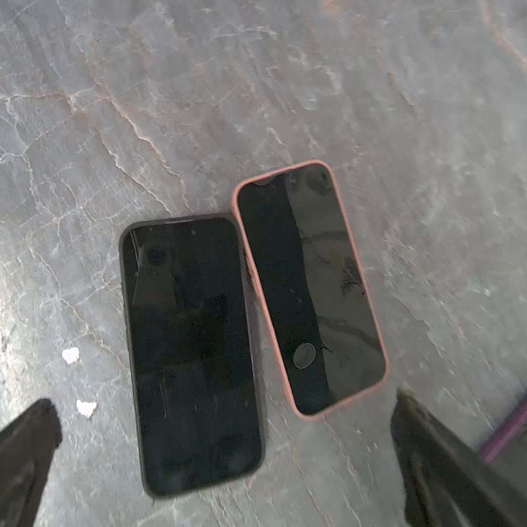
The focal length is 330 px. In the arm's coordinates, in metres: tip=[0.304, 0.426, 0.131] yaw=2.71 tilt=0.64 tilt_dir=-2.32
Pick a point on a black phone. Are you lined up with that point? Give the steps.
Black phone: at (190, 354)
Where the gripper would land if lowered vertically: (177, 345)
Gap right in the image ≈ 0.008 m
Gap up in the image ≈ -0.006 m
Image right, in the arm's axes = (cos(yaw), sin(yaw)) = (cos(2.71), sin(2.71)) = (-0.908, 0.418)
Image up, in the arm's axes = (-sin(yaw), cos(yaw)) = (-0.418, -0.908)
Move = gap right × image right + gap up × image up = 0.008 × (-0.908, 0.418) + (-0.006) × (-0.418, -0.908) = (-0.005, 0.009) m
New position = tip + move = (0.304, 0.426) + (-0.005, 0.009) = (0.299, 0.435) m
Length of the move = √((-0.005)² + 0.009²) = 0.010 m
Lined up (within 0.02 m)? 0.010 < 0.02, so yes
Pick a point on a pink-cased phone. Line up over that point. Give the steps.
Pink-cased phone: at (309, 288)
Where the gripper would land if lowered vertically: (177, 345)
Gap right in the image ≈ 0.086 m
Gap up in the image ≈ 0.029 m
Image right, in the arm's axes = (cos(yaw), sin(yaw)) = (cos(2.71), sin(2.71)) = (-0.908, 0.418)
Image up, in the arm's axes = (-sin(yaw), cos(yaw)) = (-0.418, -0.908)
Move = gap right × image right + gap up × image up = 0.086 × (-0.908, 0.418) + 0.029 × (-0.418, -0.908) = (-0.090, 0.010) m
New position = tip + move = (0.304, 0.426) + (-0.090, 0.010) = (0.214, 0.436) m
Length of the move = √((-0.090)² + 0.010²) = 0.091 m
Lined up already (within 0.02 m)? 0.091 ≥ 0.02, so no
